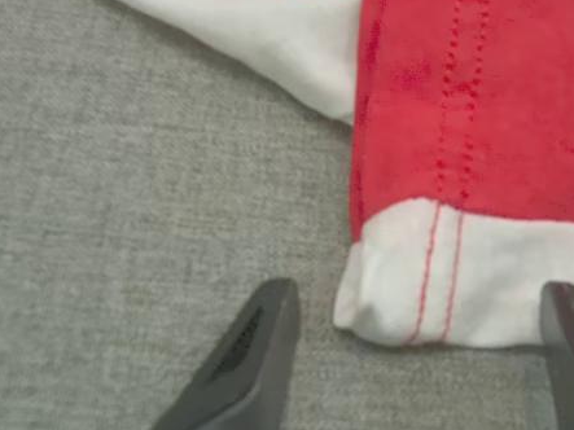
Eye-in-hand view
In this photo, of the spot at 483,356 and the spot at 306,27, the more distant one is the spot at 306,27.
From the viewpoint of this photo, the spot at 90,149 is 120 mm away.
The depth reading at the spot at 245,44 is 129 mm.
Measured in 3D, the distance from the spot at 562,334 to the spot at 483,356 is 19 mm.
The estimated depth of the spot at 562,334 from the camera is 85 mm.
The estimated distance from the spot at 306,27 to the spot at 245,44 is 13 mm.
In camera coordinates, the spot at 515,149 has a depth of 104 mm.
